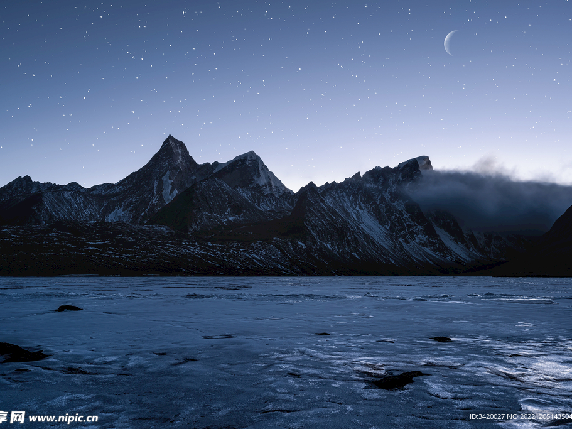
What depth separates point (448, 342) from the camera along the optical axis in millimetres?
20331

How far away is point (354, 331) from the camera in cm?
2472

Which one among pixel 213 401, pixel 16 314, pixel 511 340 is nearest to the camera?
pixel 213 401

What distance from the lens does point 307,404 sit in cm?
1036

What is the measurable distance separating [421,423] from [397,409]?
1.08 m

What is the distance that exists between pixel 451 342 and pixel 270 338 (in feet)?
31.0

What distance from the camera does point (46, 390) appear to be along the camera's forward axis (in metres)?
11.4

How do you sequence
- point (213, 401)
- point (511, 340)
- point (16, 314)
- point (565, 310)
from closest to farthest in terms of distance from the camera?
1. point (213, 401)
2. point (511, 340)
3. point (16, 314)
4. point (565, 310)

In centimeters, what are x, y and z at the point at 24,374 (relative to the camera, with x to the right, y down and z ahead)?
(-888, 542, 1331)

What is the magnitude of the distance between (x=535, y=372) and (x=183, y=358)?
43.2 feet

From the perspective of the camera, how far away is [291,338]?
70.2ft

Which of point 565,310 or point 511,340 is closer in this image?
point 511,340

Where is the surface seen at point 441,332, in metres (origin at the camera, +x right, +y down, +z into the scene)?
(9.73, 7.40, 24.45)

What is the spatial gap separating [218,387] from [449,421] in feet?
21.5

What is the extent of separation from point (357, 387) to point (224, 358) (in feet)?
20.6

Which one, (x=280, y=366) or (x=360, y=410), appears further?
(x=280, y=366)

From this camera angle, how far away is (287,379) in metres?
13.0

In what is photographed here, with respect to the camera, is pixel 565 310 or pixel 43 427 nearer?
pixel 43 427

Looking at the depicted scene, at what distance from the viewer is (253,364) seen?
49.6 ft

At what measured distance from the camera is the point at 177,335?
22476mm

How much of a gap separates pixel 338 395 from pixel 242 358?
597cm

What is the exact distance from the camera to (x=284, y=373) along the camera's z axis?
45.2 feet

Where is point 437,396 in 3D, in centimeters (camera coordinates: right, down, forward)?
(429, 517, 1109)
